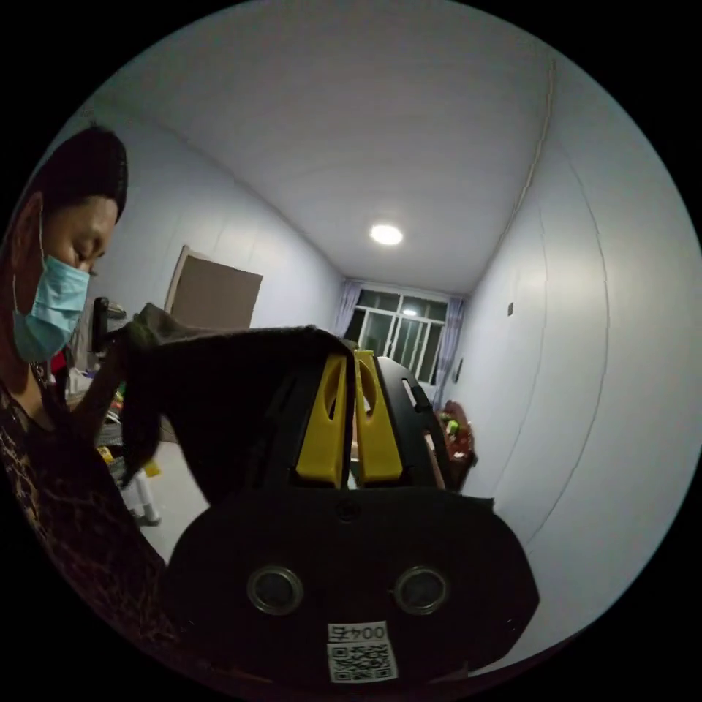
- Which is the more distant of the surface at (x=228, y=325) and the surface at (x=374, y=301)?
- The surface at (x=374, y=301) is further away.
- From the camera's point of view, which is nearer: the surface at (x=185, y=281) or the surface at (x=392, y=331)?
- Pretty sure it's the surface at (x=185, y=281).
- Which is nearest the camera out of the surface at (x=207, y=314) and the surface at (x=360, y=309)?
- Going with the surface at (x=207, y=314).
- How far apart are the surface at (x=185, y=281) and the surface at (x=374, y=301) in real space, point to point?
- I'd say 11.9 ft.
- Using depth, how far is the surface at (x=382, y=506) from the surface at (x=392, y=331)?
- Roughly 14.2 ft.
